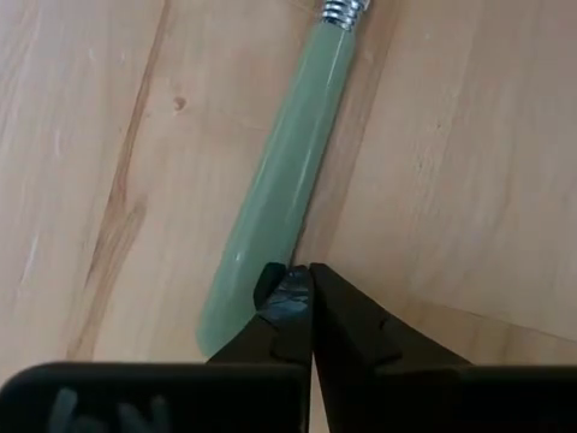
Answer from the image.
3D dist pixel 141,359 to pixel 245,294 (mm):
36
distance camera to the green-handled knife @ 287,168 (mm):
101
Euclidean distance the green-handled knife @ 287,168 to pixel 47,230 (mm):
77
direct distance pixel 271,282–pixel 88,144 (mm):
70
3D dist pixel 18,95 to pixel 102,233 (mm):
56
